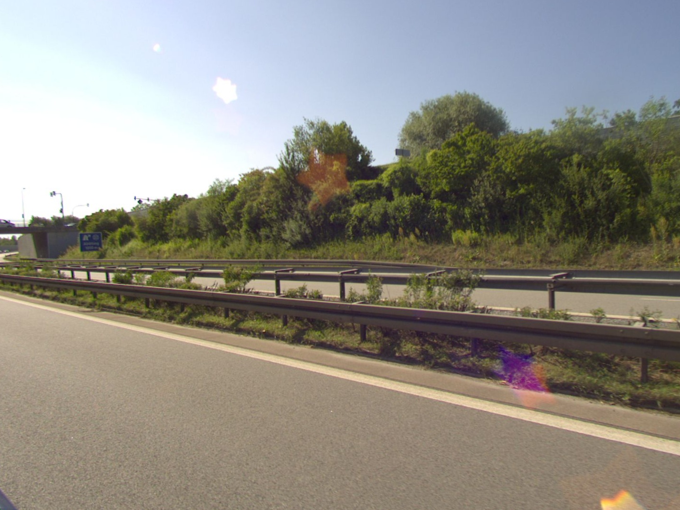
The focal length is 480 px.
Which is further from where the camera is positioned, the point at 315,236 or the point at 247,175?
the point at 247,175

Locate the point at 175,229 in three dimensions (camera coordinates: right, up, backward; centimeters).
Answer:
(-1731, 269, -5100)

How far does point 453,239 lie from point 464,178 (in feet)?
13.1

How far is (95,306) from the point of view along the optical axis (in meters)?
15.2

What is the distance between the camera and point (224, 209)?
149 feet

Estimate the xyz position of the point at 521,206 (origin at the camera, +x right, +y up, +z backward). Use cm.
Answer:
(950, 246, -2449)

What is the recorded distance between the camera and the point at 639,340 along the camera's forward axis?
14.9 feet

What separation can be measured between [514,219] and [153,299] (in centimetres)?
1890

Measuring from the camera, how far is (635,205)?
21555mm

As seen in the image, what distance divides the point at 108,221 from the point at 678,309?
7768 centimetres

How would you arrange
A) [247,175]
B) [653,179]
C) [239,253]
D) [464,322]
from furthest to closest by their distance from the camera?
[247,175] > [239,253] > [653,179] > [464,322]

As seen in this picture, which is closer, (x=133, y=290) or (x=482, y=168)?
(x=133, y=290)

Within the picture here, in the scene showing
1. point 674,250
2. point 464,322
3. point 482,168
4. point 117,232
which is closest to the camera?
point 464,322

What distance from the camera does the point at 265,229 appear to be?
3921cm

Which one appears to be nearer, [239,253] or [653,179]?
[653,179]

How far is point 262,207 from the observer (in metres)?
40.1

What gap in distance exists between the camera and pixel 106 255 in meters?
64.3

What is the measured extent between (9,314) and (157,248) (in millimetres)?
41318

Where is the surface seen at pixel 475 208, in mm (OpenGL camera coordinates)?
(7367, 2463, -25529)

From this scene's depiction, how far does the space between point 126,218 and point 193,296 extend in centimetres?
6825

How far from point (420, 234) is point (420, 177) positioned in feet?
12.3

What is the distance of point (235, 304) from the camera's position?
951 centimetres

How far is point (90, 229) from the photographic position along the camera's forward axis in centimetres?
7173
